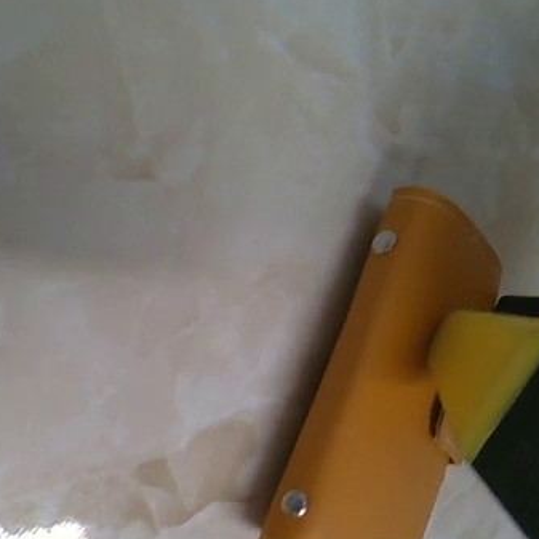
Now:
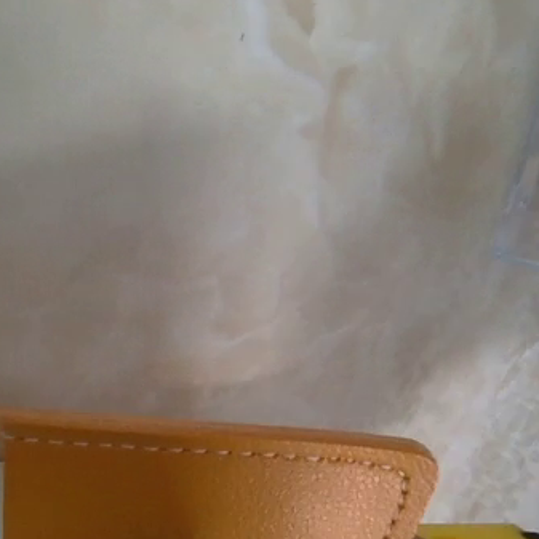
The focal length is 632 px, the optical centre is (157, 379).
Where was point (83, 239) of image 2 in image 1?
[263, 262]
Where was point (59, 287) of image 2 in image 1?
[248, 293]
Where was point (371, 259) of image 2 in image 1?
hidden
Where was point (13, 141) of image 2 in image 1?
[231, 198]
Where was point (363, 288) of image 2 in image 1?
hidden
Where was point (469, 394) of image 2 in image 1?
out of view
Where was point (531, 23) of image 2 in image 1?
out of view
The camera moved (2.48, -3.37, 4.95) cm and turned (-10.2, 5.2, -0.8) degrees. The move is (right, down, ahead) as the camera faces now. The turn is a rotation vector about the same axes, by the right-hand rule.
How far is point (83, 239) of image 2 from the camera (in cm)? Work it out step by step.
Same point in image 1: (263, 262)
Lens distortion: small
With the camera's turn undone = (263, 262) rotated by (10.2, -5.2, 0.8) degrees = (211, 144)
Parallax in x = 211 - 83 = 128 px
Pixels from centre = 211 - 157 = 54 px
Depth = (focal length * move right - pixels from centre * move ahead) / parallax = (632 * 2.48 - 54 * 4.95) / 128 = (1567.36 - 267.3) / 128 = 1300.06 / 128 = 10.2 cm
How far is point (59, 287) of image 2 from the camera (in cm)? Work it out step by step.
Same point in image 1: (248, 293)
Lens distortion: small
With the camera's turn undone = (248, 293) rotated by (10.2, -5.2, 0.8) degrees = (194, 177)
Parallax in x = 194 - 59 = 135 px
Pixels from centre = 194 - 157 = 37 px
Depth = (focal length * move right - pixels from centre * move ahead) / parallax = (632 * 2.48 - 37 * 4.95) / 135 = (1567.36 - 183.15) / 135 = 1384.21 / 135 = 10.3 cm
